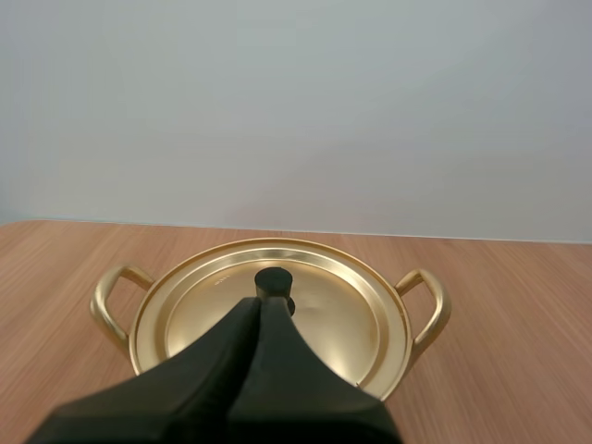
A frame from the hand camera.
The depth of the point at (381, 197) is 0.425 m.
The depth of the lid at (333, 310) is 0.240 m.
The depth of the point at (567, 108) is 0.375 m.
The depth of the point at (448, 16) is 0.332 m.
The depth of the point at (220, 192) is 0.420 m.
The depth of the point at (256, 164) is 0.403 m.
